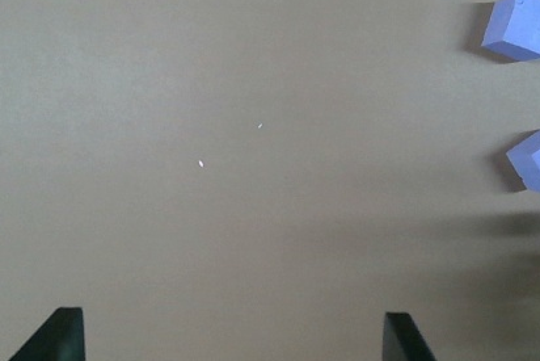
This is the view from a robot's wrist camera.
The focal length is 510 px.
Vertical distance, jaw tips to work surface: 492 mm
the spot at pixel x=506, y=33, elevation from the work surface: 62 mm
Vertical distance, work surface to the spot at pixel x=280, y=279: 0 mm
